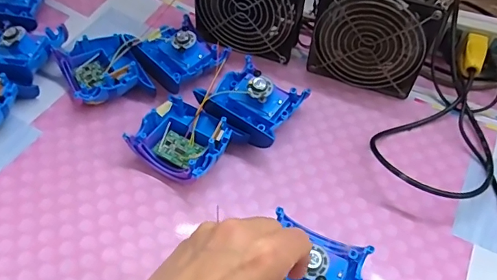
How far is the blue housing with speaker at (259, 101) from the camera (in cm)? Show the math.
Edges: (293, 87), (251, 145)
Real span ≈ 7.4 cm
Span in pixels = √((293 - 251)² + (145 - 87)²) = 72 px
Focal length ≈ 440 px
Distance = focal length · real span / span in pixels = 440 · 7.4 / 72 = 45.2 cm
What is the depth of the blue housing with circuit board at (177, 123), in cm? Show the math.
Edges: (147, 113), (211, 167)
Real span ≈ 8.0 cm
Span in pixels = √((211 - 147)² + (167 - 113)²) = 84 px
Distance = focal length · real span / span in pixels = 440 · 8.0 / 84 = 41.9 cm
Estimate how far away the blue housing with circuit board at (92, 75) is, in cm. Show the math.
Edges: (59, 67), (135, 37)
Real span ≈ 8.8 cm
Span in pixels = √((135 - 59)² + (67 - 37)²) = 82 px
Distance = focal length · real span / span in pixels = 440 · 8.8 / 82 = 47.2 cm
